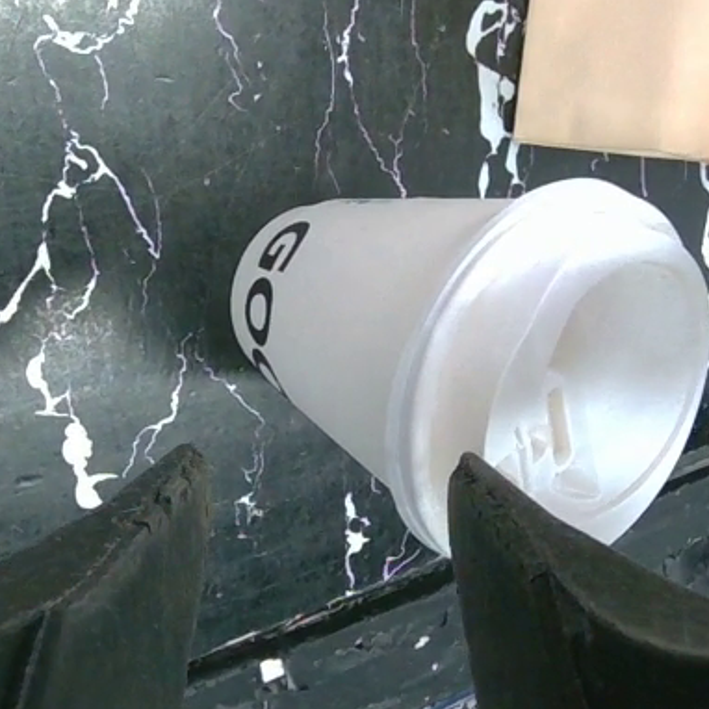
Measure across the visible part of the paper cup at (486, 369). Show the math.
Physical span ≈ 10.8 cm
Edges: (279, 387), (708, 350)
Apparent span = √((708 − 279)² + (387 − 350)²) = 431 px
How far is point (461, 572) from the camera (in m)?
0.128
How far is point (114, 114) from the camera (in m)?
0.218
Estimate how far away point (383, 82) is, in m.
0.261
